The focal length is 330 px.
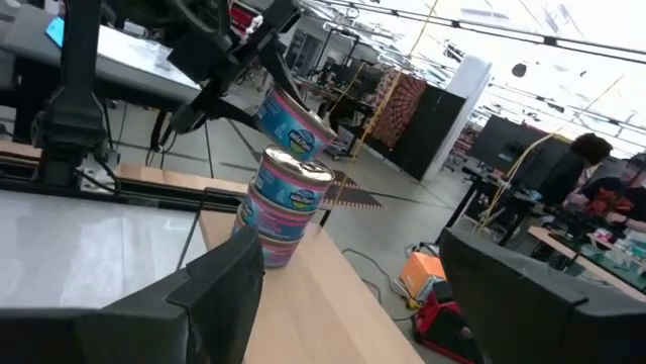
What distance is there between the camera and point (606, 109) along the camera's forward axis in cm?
438.5

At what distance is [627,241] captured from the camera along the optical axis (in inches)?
86.10

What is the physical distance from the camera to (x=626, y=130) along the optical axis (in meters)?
4.25

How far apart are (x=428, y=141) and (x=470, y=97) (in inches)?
41.00

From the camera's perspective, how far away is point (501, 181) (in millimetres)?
2710

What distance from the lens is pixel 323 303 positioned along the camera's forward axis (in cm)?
36.8

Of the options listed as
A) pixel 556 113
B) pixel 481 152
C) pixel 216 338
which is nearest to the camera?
pixel 216 338

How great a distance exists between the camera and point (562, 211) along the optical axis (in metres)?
2.61

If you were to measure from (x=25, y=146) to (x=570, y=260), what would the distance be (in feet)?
10.04

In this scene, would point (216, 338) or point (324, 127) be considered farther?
point (324, 127)

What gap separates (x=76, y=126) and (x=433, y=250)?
301.8 cm

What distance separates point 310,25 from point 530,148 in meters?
4.16

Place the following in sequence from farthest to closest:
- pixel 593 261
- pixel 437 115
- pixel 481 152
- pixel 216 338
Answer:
pixel 437 115 → pixel 481 152 → pixel 593 261 → pixel 216 338

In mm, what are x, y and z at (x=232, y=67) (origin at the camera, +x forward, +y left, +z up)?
(335, 98, 120)

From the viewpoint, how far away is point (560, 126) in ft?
15.60

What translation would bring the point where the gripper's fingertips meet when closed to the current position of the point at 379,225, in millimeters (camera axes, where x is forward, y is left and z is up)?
(3348, -523, -421)

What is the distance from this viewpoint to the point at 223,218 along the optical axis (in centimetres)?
43.7

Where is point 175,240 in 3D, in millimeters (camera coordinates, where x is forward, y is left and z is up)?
(589, 276, -101)

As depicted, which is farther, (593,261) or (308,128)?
(593,261)

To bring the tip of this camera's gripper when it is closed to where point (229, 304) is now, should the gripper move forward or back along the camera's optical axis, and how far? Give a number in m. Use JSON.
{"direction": "back", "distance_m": 0.031}

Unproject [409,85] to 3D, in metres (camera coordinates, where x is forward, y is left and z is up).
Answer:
(6.228, -1.541, 1.874)

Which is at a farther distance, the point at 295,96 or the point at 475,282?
the point at 295,96

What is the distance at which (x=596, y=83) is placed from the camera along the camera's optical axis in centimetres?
447.4

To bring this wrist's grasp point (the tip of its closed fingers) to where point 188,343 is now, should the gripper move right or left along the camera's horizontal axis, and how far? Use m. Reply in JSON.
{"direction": "left", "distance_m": 0.036}

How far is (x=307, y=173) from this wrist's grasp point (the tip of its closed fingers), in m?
0.24

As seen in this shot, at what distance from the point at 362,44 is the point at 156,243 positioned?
222.74 inches

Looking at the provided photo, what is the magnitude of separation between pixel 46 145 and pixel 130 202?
158 mm
